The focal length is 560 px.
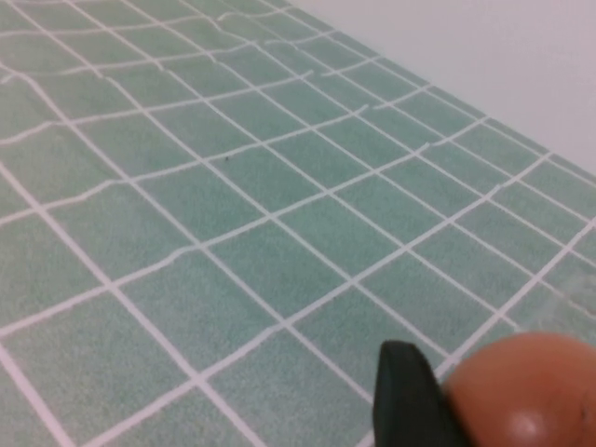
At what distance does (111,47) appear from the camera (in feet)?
1.045

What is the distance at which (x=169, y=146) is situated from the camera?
10.53 inches

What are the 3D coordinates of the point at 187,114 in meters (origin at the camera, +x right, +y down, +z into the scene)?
(-0.053, -0.060, 0.292)

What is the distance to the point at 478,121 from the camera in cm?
39.0

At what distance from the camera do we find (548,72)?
0.381 m

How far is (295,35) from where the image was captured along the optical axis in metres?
0.408

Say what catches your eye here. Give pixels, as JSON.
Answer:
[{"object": "egg", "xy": [526, 396]}]

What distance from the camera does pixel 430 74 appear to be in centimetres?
41.9

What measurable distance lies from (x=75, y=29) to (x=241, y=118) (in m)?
0.111

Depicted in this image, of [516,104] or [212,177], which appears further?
[516,104]

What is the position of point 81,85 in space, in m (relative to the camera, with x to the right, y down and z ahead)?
(-0.105, -0.073, 0.284)

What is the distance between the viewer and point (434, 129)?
361mm

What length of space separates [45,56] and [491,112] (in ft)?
0.958

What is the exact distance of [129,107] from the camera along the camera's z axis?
281mm

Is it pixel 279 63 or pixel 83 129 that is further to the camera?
pixel 279 63

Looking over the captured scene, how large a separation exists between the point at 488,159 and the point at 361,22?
0.517ft

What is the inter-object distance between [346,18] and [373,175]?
0.190 meters
